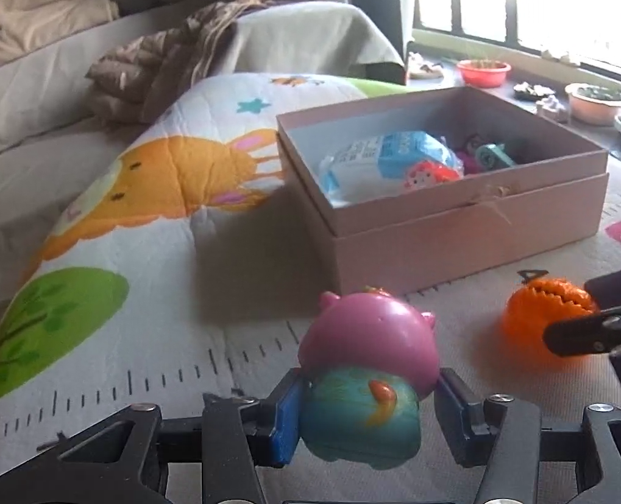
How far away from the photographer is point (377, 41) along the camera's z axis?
80.9 cm

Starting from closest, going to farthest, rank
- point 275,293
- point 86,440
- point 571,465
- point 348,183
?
point 86,440
point 571,465
point 275,293
point 348,183

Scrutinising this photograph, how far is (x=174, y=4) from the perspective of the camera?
4.101 ft

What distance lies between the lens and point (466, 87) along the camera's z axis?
0.41m

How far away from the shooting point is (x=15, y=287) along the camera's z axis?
0.82 metres

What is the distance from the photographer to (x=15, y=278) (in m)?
0.82

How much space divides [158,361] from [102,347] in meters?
0.05

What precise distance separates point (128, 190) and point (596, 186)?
43.0cm

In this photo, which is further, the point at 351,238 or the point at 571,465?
the point at 351,238

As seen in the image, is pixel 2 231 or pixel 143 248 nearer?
pixel 143 248

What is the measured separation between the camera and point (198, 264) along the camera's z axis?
0.33 m

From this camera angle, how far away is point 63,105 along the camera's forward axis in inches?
47.48

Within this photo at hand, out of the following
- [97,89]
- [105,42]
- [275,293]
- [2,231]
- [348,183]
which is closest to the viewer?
[275,293]

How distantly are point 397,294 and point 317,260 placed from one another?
2.65 inches

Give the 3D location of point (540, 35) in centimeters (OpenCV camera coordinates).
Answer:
(145.7, -145.5, 247.3)

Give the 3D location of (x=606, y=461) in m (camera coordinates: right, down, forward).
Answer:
(0.051, 0.037, 0.062)

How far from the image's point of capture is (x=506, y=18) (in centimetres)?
265.9

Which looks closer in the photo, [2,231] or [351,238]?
[351,238]

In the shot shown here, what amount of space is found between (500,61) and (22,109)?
284.1 centimetres

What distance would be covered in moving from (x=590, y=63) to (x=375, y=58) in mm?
2100

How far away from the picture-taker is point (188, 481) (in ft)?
0.59

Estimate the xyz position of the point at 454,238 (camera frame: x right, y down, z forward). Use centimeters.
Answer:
(8.3, -0.8, 25.5)

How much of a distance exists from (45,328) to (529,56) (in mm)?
2976
